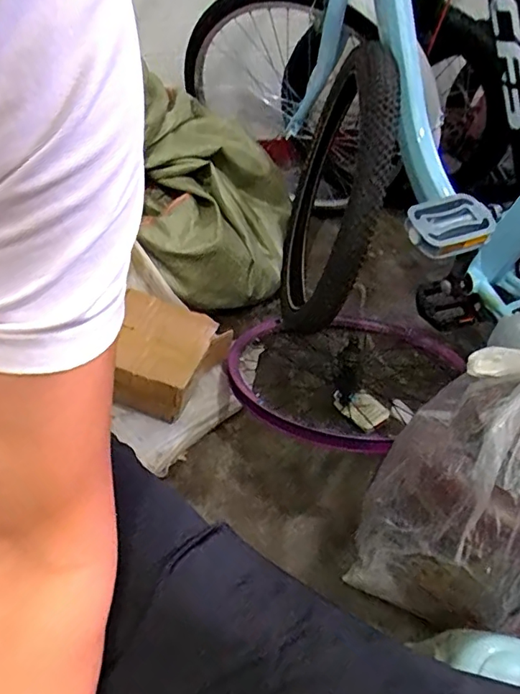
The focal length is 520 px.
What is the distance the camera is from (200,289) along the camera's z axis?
38.51 inches

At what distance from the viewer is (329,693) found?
0.31m

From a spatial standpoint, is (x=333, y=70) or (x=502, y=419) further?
(x=333, y=70)

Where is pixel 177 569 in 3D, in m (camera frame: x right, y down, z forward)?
(-0.053, 0.143, 0.334)

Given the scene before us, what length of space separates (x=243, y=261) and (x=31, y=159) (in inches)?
31.09

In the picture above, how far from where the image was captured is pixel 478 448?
0.49 metres

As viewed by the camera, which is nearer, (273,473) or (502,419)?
(502,419)

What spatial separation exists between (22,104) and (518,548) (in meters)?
0.50

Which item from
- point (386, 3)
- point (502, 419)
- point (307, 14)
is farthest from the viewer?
point (307, 14)

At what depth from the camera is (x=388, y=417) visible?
2.899 ft

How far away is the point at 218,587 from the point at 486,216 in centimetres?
49.8

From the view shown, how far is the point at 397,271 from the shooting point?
120.3 cm

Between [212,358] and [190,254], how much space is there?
0.22m

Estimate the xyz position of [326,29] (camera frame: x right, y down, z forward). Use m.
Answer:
(0.121, -0.581, 0.947)

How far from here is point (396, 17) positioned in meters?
0.78

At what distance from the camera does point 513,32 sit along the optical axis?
31.08 inches

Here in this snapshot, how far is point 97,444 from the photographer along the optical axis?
0.27 meters

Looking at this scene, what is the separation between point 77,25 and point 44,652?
296 mm

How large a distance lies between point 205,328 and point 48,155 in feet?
2.08

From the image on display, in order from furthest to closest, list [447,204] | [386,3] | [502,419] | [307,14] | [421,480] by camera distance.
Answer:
[307,14] → [386,3] → [447,204] → [421,480] → [502,419]

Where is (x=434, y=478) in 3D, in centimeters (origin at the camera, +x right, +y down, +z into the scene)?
(17.1, 13.0, 51.0)

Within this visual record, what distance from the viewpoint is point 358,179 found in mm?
698

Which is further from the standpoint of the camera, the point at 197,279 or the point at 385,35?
the point at 197,279
